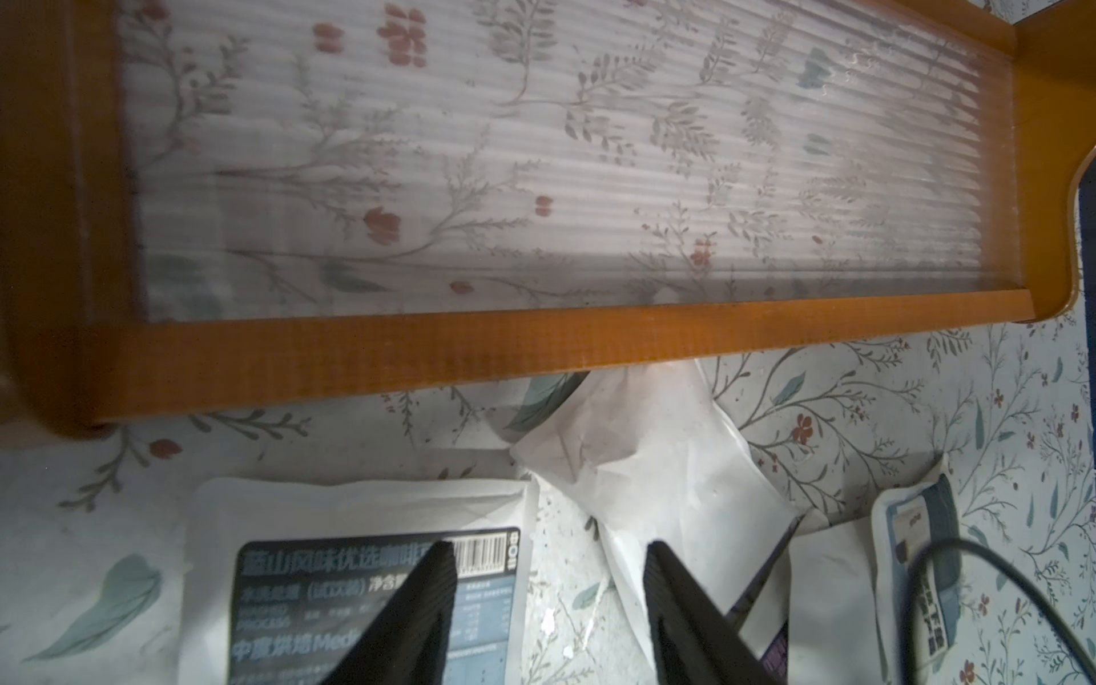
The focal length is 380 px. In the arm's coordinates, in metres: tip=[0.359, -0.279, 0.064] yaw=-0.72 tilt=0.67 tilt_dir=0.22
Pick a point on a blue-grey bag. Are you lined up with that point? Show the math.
Blue-grey bag: pixel (355, 593)
Where the gripper would land if it went straight down: (492, 499)
Offset right in the image ≈ -0.043 m
Offset up in the image ≈ -0.022 m
Image right, in the arm's axes = (cos(yaw), sin(yaw)) = (cos(-0.72), sin(-0.72)) = (0.752, -0.659)
Image up, in the arm's axes = (-sin(yaw), cos(yaw)) = (0.659, 0.752)
Move = offset right × image right + offset up × image up = -0.043 × (0.752, -0.659) + (-0.022) × (0.659, 0.752) = (-0.047, 0.012) m
Goal = tip + move = (0.359, -0.279) + (-0.047, 0.012) = (0.312, -0.267) m
Distance to move = √((-0.047)² + 0.012²) = 0.049 m
Lined up (within 0.02 m)? 0.049 ≥ 0.02, so no
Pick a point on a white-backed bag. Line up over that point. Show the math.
White-backed bag: pixel (652, 474)
Where the gripper would land if it went straight down: (492, 499)
Offset right in the image ≈ 0.056 m
Offset up in the image ≈ 0.007 m
Image right, in the arm's axes = (cos(yaw), sin(yaw)) = (cos(-0.72), sin(-0.72)) = (0.752, -0.659)
Image up, in the arm's axes = (-sin(yaw), cos(yaw)) = (0.659, 0.752)
Move = offset right × image right + offset up × image up = 0.056 × (0.752, -0.659) + 0.007 × (0.659, 0.752) = (0.047, -0.032) m
Goal = tip + move = (0.359, -0.279) + (0.047, -0.032) = (0.406, -0.311) m
Distance to move = √(0.047² + (-0.032)²) = 0.057 m
Lined up to begin with (within 0.02 m)? 0.057 ≥ 0.02, so no
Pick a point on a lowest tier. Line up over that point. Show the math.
Lowest tier: pixel (475, 350)
Where the gripper would land if it went straight down: (492, 499)
Offset right in the image ≈ -0.012 m
Offset up in the image ≈ 0.049 m
Image right, in the arm's axes = (cos(yaw), sin(yaw)) = (cos(-0.72), sin(-0.72)) = (0.752, -0.659)
Image up, in the arm's axes = (-sin(yaw), cos(yaw)) = (0.659, 0.752)
Move = offset right × image right + offset up × image up = -0.012 × (0.752, -0.659) + 0.049 × (0.659, 0.752) = (0.023, 0.045) m
Goal = tip + move = (0.359, -0.279) + (0.023, 0.045) = (0.382, -0.234) m
Distance to move = √(0.023² + 0.045²) = 0.051 m
Lined up to begin with (within 0.02 m)? 0.051 ≥ 0.02, so no
